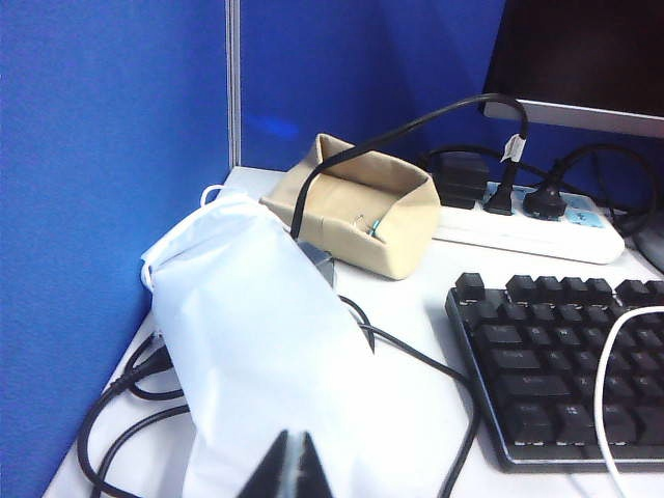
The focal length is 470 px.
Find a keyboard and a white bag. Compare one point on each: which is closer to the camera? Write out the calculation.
Keyboard: at (531, 336), depth ~ 29.6 cm
White bag: at (273, 357), depth ~ 23.8 cm
Comparison: 23.8 < 29.6
Answer: white bag
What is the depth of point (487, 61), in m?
0.495
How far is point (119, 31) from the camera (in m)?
0.254
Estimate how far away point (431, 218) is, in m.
0.409
